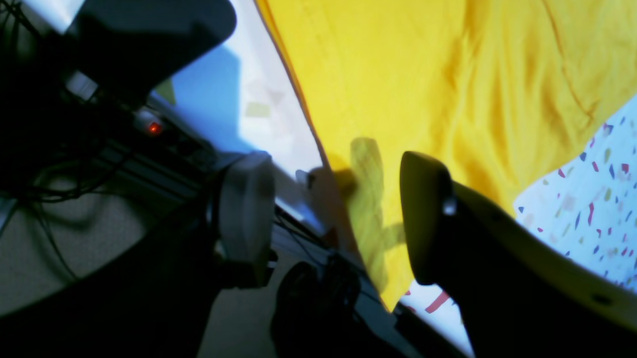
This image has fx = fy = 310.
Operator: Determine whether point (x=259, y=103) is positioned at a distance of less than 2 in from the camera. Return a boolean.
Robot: False
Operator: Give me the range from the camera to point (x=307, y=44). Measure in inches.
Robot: Approx. 4.6 in
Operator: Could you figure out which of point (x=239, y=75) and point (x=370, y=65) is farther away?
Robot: Point (x=370, y=65)
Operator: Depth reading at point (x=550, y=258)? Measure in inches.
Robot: Approx. 2.3 in
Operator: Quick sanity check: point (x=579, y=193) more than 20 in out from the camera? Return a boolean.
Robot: False
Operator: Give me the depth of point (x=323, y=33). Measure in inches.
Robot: Approx. 4.7 in
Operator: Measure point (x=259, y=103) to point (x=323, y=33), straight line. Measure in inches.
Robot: Approx. 1.4 in
